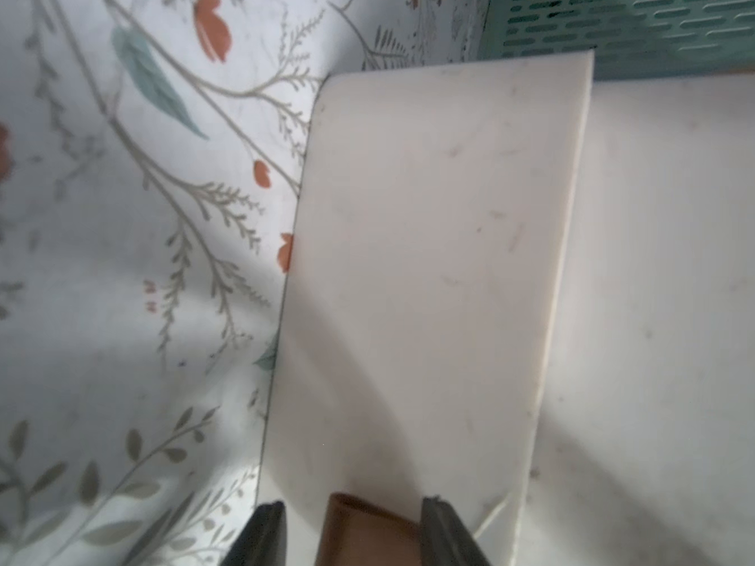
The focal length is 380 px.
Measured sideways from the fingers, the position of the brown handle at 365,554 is 0.4 cm right.
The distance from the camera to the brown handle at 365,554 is 9.7 cm.
